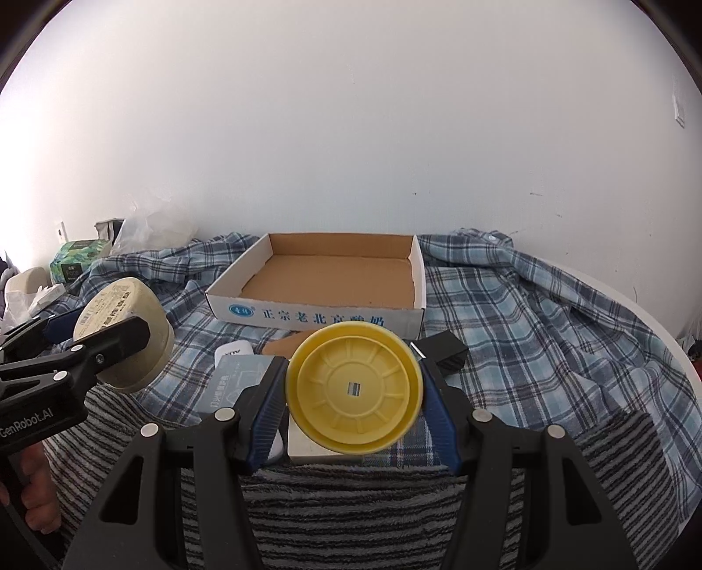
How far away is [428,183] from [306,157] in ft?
0.715

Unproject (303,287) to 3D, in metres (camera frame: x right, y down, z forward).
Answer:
(-0.062, -0.007, 0.355)

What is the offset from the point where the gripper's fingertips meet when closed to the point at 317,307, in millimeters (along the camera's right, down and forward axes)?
(-32, -23, 125)

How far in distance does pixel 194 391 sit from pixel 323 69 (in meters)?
0.495

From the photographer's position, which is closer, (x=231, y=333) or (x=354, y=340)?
(x=354, y=340)

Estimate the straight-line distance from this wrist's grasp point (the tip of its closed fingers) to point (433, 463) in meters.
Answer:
0.097

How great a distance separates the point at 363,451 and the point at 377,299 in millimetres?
241

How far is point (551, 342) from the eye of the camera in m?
0.211

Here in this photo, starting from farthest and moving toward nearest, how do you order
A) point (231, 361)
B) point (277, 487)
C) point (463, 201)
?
point (463, 201), point (231, 361), point (277, 487)

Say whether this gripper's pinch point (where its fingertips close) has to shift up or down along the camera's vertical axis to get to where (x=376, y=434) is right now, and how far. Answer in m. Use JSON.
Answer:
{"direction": "down", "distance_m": 0.019}

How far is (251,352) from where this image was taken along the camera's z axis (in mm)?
241

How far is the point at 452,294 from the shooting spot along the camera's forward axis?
330 millimetres

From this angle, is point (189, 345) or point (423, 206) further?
point (423, 206)

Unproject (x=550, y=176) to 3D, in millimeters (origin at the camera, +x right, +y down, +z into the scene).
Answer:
(394, -231, 386)

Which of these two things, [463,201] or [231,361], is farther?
[463,201]

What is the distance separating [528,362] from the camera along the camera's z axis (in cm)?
21.4

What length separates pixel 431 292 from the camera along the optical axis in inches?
13.28

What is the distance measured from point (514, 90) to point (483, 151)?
0.490ft

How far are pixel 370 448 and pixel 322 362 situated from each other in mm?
40

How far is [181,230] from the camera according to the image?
459mm

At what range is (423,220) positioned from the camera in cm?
46.9

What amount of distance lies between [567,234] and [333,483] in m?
0.625

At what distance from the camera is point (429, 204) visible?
0.453 m

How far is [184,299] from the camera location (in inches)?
12.86

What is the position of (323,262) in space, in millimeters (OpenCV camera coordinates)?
(-41, -46, 410)

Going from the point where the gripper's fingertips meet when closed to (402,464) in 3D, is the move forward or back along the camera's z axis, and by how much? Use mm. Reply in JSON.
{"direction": "forward", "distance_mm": 22}

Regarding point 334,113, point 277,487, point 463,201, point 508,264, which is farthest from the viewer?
point 463,201
